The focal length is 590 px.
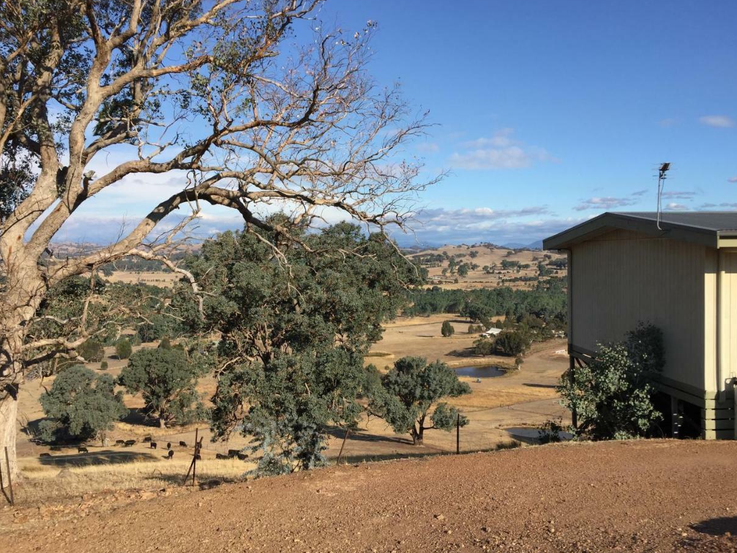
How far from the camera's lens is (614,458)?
28.0 ft

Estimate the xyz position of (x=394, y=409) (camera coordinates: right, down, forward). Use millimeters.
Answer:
(1022, 5252, 23185)

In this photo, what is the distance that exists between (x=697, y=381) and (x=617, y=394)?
1370 mm

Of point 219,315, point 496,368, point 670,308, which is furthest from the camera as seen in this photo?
point 496,368

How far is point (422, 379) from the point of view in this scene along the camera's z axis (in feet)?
82.6

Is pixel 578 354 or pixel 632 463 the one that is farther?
pixel 578 354

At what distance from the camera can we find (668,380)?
1123cm

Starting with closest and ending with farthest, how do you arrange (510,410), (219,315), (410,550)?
(410,550)
(219,315)
(510,410)

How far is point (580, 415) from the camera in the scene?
36.2 feet

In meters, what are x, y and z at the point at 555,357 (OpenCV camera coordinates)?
(16.96, 7.39, 53.40)

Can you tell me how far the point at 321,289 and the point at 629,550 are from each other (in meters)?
10.1

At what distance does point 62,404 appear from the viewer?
1079 inches

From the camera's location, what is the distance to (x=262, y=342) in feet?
49.7

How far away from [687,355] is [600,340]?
11.0 feet

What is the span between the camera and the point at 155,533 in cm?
587

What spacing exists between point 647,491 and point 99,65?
9364 mm

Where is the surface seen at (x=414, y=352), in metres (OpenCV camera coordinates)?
(4.43, 7.30, 56.39)

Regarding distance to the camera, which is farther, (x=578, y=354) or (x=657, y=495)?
(x=578, y=354)

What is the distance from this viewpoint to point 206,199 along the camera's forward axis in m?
9.27

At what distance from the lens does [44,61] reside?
9.59 meters

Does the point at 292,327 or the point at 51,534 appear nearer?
the point at 51,534

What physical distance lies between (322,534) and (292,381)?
6.89 metres

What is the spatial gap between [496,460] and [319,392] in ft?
15.5
